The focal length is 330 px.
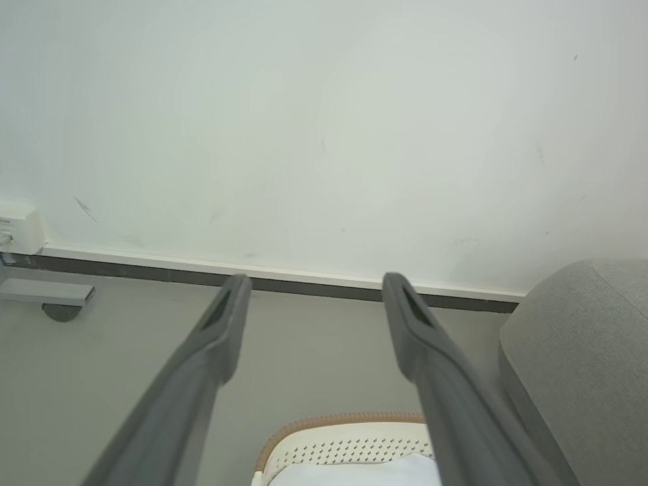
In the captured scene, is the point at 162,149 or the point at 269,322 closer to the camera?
the point at 162,149

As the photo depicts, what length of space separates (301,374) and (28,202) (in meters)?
0.67

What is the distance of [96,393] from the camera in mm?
522

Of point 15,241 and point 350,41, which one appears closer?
point 350,41

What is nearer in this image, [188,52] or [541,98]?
[188,52]

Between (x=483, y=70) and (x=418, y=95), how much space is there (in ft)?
0.39

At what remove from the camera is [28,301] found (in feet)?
1.90

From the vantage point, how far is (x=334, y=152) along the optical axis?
2.126 ft

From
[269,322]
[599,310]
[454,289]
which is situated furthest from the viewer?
[454,289]

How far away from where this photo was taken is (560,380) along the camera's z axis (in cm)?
51.3

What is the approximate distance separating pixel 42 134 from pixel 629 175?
1197mm

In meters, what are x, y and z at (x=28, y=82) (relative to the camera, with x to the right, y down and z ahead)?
(-0.508, -0.277, 0.531)

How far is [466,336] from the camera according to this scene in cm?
81.5

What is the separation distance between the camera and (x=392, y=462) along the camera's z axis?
1.576ft

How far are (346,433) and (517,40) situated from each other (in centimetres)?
68.5

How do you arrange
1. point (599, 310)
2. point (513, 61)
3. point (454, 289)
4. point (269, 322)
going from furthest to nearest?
1. point (454, 289)
2. point (269, 322)
3. point (513, 61)
4. point (599, 310)

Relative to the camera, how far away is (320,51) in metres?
0.56

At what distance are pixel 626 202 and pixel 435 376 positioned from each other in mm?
970

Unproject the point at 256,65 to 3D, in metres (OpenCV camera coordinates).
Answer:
(-0.114, -0.299, 0.555)

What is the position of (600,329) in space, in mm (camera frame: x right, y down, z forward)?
(400, 126, 476)

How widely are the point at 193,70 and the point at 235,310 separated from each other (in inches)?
23.06

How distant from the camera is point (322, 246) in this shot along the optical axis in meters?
0.76

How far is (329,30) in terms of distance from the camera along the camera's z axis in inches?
21.28
